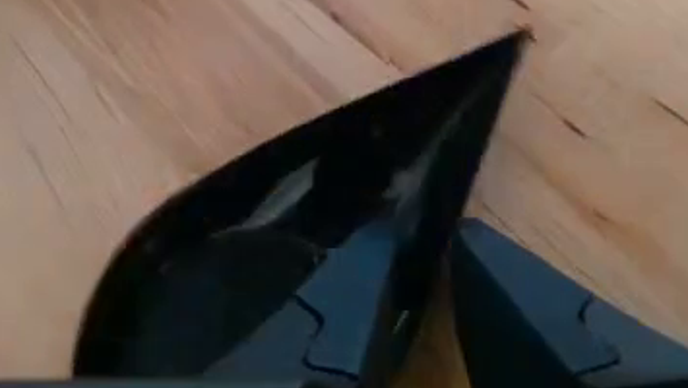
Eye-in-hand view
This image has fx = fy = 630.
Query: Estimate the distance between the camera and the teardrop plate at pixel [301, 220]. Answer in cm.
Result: 11.0
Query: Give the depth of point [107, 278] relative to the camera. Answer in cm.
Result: 12.1
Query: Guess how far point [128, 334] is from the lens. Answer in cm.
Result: 11.7
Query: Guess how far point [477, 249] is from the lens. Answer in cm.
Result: 9.0
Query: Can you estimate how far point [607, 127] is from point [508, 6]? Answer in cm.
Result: 3.1
